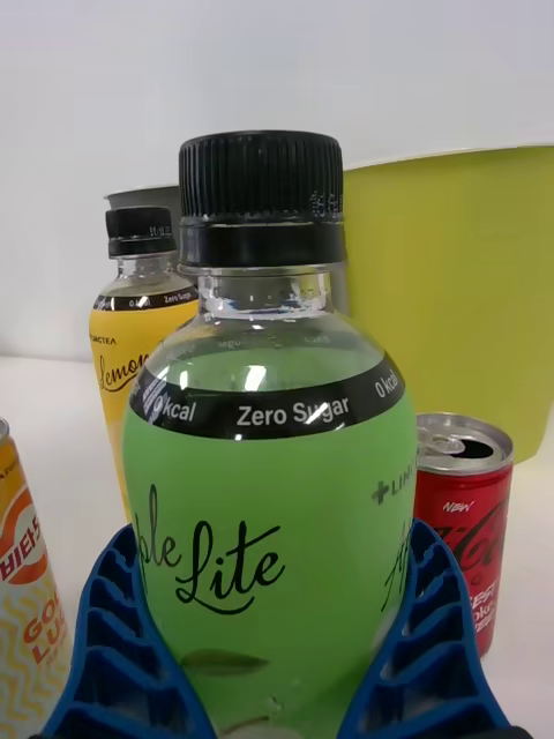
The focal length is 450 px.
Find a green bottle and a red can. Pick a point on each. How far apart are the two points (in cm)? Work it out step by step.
Green bottle: at (270, 476), depth ≈ 8.1 cm
Red can: at (464, 478), depth ≈ 16.8 cm
Difference across the image ≈ 7.5 cm
Depth difference = 16.8 − 8.1 = 8.7 cm
Total distance = √(difference across the image² + depth difference²) = √(7.5² + 8.7²) = 11.5 cm
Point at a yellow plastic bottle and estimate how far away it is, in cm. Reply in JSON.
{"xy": [147, 296], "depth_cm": 20.8}
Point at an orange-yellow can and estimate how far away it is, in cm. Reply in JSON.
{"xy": [35, 648], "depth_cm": 16.8}
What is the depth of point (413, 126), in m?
0.420
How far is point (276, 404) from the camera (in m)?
0.082
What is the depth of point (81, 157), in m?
0.576
